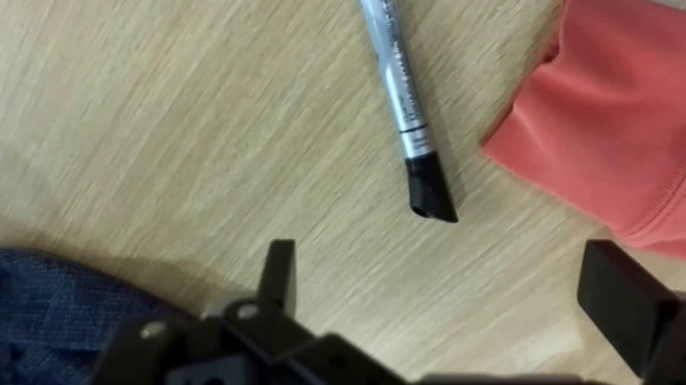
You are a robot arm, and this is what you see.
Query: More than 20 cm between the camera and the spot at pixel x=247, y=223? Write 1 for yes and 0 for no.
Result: 1
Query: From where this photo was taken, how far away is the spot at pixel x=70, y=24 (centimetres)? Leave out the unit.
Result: 28.6
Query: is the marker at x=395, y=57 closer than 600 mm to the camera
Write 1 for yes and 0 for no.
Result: 1
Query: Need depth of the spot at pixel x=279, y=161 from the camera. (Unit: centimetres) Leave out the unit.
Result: 28.5
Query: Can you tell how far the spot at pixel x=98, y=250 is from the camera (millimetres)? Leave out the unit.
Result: 332
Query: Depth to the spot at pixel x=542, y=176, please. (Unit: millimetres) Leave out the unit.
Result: 245
